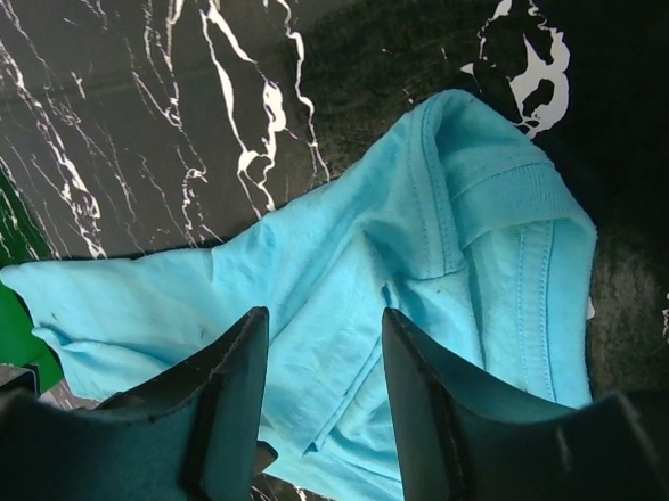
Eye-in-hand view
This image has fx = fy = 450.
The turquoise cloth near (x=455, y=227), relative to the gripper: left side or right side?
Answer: Right
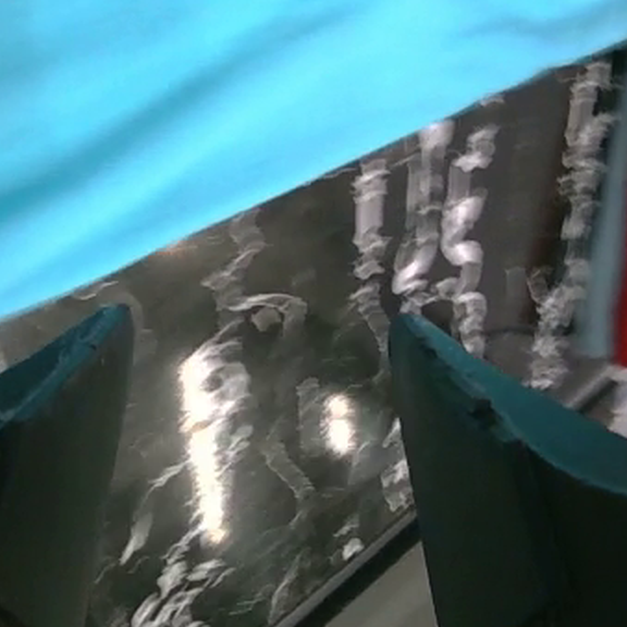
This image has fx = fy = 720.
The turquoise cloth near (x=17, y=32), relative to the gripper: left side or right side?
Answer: Left
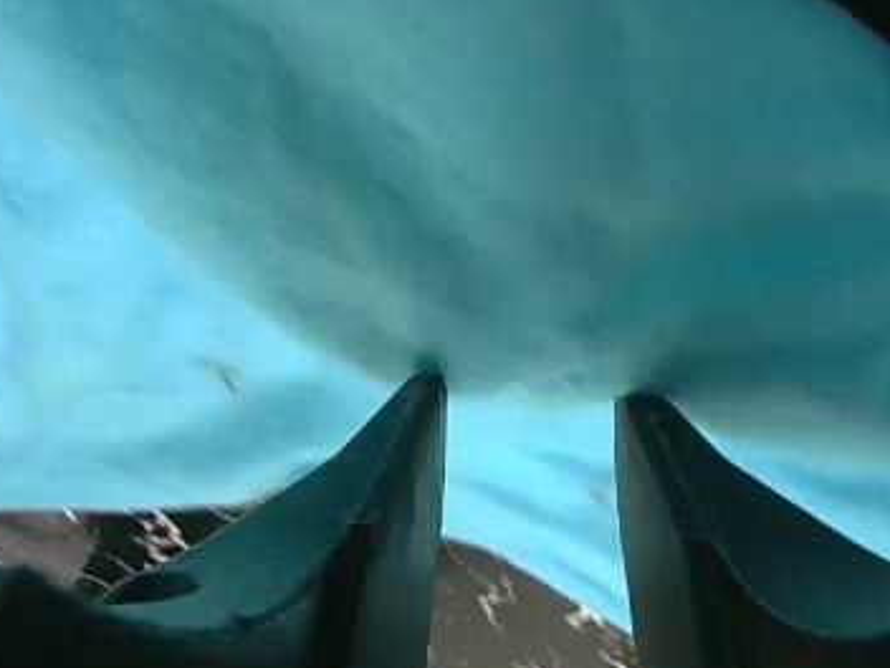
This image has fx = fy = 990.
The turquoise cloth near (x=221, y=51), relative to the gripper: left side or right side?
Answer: Left
